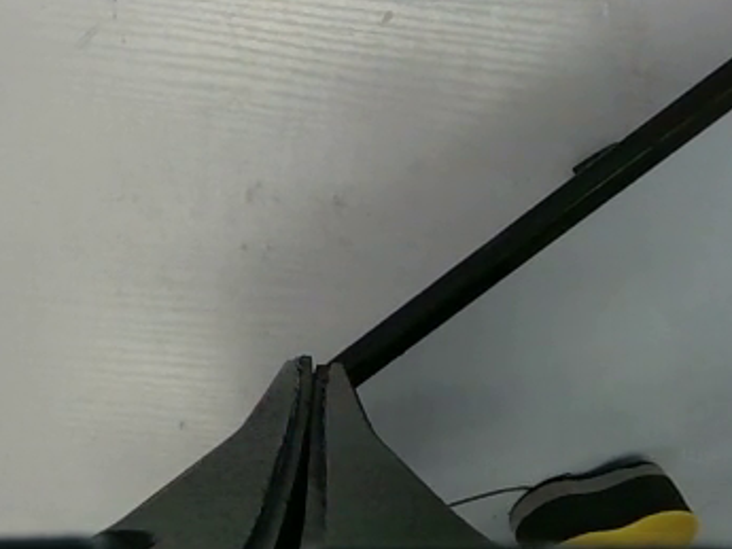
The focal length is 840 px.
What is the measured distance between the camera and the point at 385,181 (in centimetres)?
28.8

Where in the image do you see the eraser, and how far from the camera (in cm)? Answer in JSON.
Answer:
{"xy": [610, 507], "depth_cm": 19.4}

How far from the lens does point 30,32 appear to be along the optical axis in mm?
282

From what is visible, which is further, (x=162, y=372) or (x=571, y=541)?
(x=162, y=372)

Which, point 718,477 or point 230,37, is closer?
point 718,477

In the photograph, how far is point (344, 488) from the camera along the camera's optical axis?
0.09m

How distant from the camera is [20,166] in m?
0.29

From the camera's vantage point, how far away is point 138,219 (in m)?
0.29

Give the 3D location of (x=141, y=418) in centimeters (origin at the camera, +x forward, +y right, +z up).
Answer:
(31.1, -8.4, -5.4)

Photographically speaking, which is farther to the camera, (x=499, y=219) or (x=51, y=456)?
(x=51, y=456)

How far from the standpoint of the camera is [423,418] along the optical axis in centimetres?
18.0

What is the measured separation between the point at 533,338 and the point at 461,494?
0.05 meters

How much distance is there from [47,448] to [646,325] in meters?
0.23

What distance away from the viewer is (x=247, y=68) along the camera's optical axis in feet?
0.92

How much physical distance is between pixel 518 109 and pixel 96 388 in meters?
0.18

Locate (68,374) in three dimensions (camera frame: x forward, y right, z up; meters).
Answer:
(0.308, -0.111, -0.037)

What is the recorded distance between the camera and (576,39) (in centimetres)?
27.5
